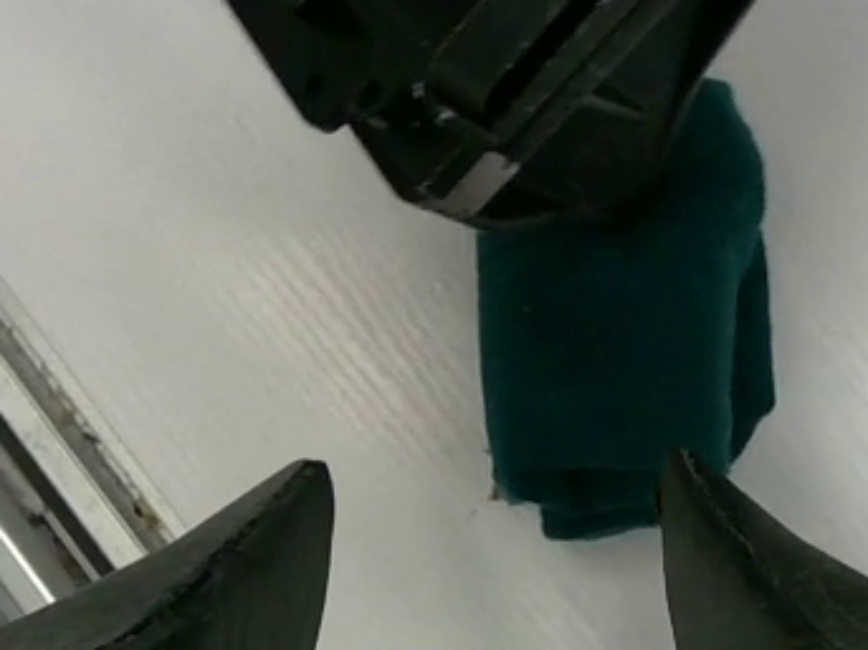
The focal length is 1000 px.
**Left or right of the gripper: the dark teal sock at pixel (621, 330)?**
right

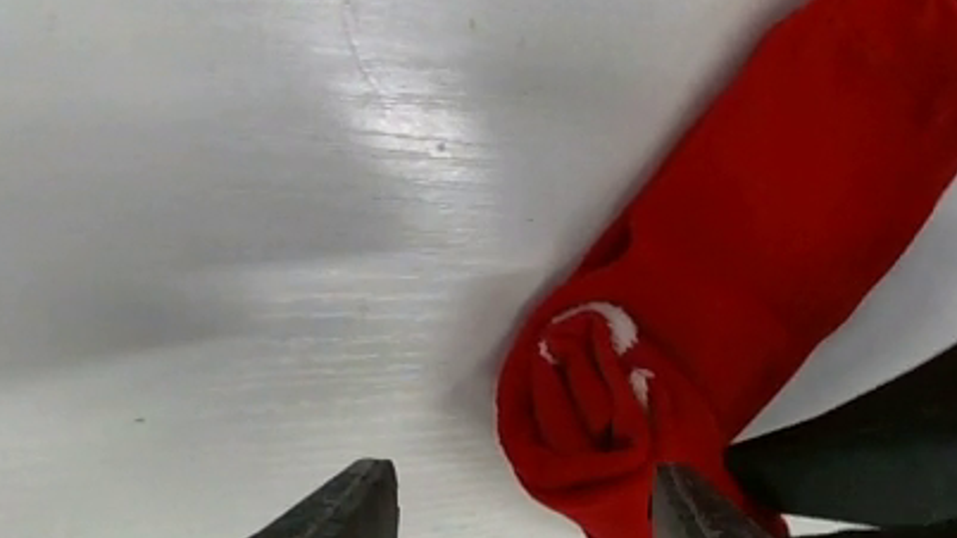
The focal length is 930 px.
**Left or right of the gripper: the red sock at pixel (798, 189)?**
right

